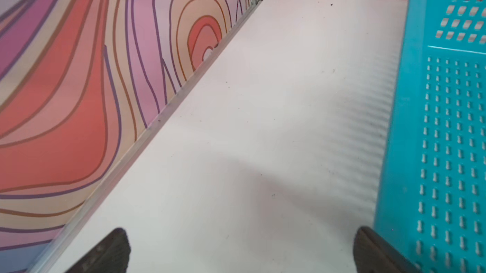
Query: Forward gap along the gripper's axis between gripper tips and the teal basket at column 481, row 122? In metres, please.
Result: 0.133 metres from the fingertips.
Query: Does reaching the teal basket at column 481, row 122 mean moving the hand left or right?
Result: Hmm, right.
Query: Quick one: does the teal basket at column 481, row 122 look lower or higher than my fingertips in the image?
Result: The teal basket at column 481, row 122 is higher in the image.
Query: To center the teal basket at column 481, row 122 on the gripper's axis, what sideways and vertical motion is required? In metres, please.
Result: The gripper should go 0.238 metres to the right and 0.023 metres down.
